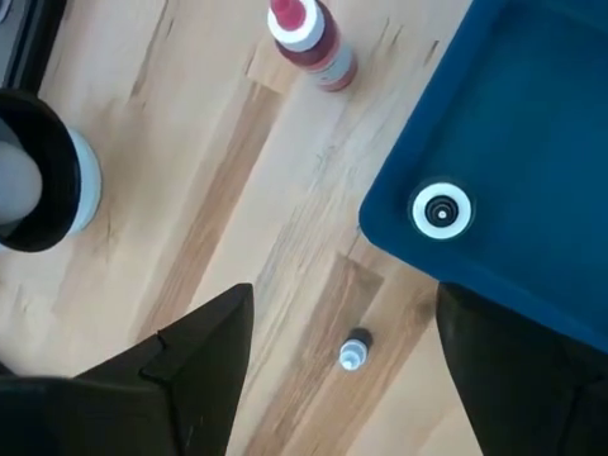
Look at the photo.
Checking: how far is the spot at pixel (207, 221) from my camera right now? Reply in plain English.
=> Looking through the camera, the spot at pixel (207, 221) is about 34.4 centimetres away.
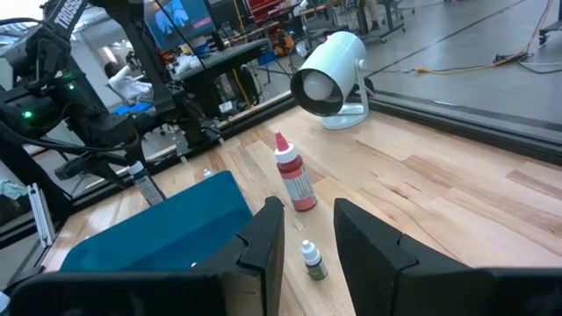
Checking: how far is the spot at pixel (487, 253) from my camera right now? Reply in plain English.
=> Looking through the camera, the spot at pixel (487, 253) is about 26.3 centimetres away.
